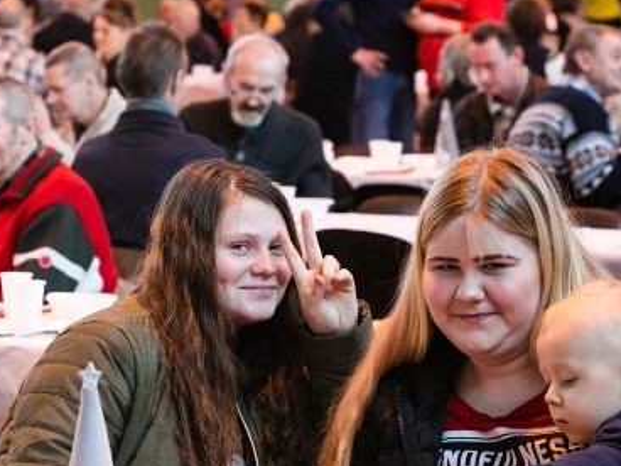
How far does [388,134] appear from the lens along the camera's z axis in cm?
1256

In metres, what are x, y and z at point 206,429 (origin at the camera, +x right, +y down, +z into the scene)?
(-0.16, 0.30, 3.35)

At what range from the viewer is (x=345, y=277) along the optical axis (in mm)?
3420

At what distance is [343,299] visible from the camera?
11.3ft

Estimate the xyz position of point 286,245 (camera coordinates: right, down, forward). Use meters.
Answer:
(-0.04, 0.02, 3.42)

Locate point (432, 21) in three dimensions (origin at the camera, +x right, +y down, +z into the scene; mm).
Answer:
(679, -1178, 12325)

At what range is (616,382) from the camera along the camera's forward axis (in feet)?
9.57

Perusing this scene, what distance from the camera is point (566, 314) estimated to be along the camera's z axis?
2925 mm

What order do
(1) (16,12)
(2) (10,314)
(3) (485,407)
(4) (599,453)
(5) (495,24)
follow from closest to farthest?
(4) (599,453) → (3) (485,407) → (2) (10,314) → (5) (495,24) → (1) (16,12)

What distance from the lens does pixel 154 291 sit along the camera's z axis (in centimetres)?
342

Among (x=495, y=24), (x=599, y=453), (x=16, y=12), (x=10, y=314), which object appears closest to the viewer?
(x=599, y=453)

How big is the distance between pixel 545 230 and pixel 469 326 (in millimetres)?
176

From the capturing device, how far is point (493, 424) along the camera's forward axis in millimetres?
3249

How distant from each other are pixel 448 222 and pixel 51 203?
102 inches

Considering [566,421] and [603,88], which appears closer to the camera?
[566,421]

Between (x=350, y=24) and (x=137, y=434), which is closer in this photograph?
(x=137, y=434)

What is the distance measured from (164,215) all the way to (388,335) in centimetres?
41

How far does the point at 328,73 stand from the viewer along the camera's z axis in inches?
484

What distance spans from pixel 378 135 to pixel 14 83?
259 inches

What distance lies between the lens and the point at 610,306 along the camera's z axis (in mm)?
2920

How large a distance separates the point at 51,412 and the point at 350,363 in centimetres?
51

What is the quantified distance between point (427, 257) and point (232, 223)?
1.11ft
